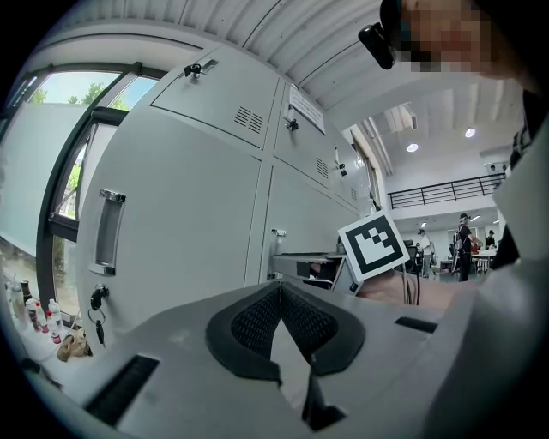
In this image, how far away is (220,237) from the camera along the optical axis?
0.668ft

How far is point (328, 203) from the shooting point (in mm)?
429

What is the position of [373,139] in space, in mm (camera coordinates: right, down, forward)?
(3541, -2948, 3671)

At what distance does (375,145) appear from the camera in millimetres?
3890

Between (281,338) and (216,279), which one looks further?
(281,338)

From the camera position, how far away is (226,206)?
215mm

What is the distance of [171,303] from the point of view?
13.8 centimetres

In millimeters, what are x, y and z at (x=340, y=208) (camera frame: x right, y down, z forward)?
(252, -42, 483)

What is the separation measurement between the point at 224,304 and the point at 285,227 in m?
0.24

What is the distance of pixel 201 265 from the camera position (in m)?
0.18

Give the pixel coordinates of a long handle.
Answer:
(108, 231)

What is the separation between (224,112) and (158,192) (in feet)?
0.72

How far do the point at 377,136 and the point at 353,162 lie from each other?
4994mm

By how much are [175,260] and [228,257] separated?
0.08m

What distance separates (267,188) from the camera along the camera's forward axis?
276 millimetres

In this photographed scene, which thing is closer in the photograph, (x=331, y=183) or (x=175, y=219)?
(x=175, y=219)

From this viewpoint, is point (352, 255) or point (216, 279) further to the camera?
point (216, 279)

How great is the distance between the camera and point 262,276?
0.24m
